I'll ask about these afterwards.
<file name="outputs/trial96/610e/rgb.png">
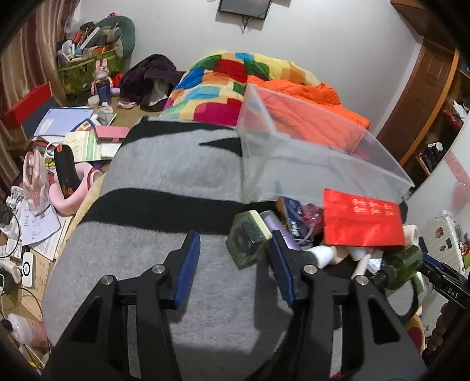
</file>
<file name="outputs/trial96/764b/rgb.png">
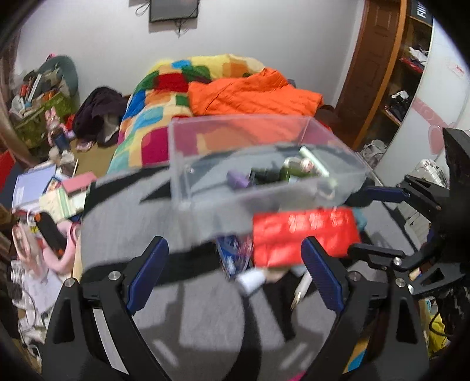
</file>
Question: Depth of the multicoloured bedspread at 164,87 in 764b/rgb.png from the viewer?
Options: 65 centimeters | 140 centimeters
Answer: 65 centimeters

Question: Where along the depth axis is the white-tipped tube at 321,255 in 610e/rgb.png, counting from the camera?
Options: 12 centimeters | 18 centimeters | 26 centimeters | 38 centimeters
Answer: 12 centimeters

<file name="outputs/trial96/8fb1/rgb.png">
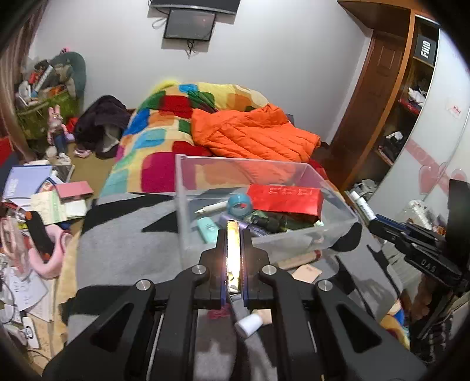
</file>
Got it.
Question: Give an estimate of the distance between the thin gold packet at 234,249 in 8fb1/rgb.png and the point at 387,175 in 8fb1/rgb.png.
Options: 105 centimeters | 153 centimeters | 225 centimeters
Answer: 153 centimeters

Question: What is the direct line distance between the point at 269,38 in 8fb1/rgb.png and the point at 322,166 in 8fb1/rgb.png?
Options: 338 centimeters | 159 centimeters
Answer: 159 centimeters

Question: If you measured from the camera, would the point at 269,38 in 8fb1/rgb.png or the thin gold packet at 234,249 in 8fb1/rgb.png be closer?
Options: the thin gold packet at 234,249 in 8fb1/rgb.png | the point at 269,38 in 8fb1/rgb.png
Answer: the thin gold packet at 234,249 in 8fb1/rgb.png

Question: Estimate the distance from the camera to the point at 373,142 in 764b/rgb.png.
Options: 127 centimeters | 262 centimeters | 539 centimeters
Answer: 127 centimeters

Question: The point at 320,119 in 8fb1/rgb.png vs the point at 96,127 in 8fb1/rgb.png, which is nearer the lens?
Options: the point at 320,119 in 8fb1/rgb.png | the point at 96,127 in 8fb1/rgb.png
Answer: the point at 96,127 in 8fb1/rgb.png

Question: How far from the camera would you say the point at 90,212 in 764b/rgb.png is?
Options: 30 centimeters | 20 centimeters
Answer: 20 centimeters

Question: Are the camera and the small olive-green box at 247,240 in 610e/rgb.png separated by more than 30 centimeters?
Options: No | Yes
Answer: No

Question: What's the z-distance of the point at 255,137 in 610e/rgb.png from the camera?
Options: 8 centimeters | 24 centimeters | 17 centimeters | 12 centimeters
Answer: 17 centimeters

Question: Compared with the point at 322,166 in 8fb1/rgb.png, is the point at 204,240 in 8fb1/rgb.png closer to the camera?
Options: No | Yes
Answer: Yes

